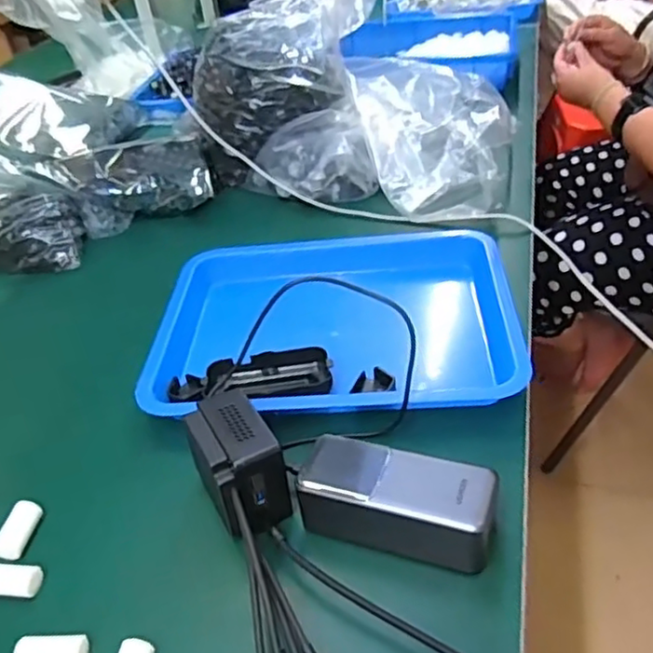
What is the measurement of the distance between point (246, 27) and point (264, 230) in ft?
1.048

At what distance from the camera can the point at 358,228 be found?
2.546ft

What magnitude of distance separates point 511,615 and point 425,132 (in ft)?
2.002

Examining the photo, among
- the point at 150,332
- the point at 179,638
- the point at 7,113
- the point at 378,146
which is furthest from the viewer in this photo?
the point at 7,113

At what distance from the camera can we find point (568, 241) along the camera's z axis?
1.166 m

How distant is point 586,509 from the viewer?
4.258 feet

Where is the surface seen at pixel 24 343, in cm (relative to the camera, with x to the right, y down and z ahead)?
(-31.4, 1.9, 67.5)

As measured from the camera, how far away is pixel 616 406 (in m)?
1.481

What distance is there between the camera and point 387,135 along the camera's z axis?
32.74 inches

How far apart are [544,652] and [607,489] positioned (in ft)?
1.307

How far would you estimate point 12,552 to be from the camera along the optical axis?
0.465 meters

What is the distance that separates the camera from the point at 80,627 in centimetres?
41.4

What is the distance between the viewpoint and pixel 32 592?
0.438 meters

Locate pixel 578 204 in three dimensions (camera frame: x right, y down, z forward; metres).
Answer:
(0.528, -0.250, 1.400)

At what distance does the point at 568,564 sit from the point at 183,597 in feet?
3.220

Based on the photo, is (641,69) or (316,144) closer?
(316,144)

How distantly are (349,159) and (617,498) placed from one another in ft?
3.033

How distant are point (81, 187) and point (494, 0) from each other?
3.509 ft

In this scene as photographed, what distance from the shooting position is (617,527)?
124.9cm

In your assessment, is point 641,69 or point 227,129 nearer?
point 227,129

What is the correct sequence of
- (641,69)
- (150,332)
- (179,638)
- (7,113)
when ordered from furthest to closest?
(641,69) > (7,113) > (150,332) > (179,638)

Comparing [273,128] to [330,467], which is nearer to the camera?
[330,467]

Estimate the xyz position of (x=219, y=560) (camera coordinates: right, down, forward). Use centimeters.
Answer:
(-7.5, 16.4, 44.2)
